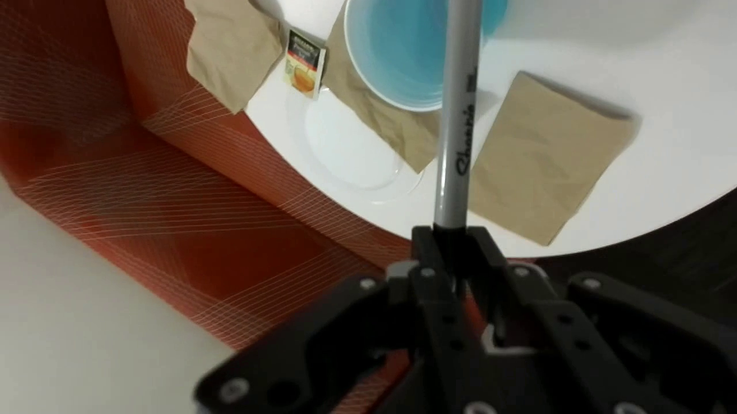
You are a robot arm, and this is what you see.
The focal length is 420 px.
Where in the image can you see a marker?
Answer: column 459, row 121
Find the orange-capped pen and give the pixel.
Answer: I don't see any orange-capped pen in this image.
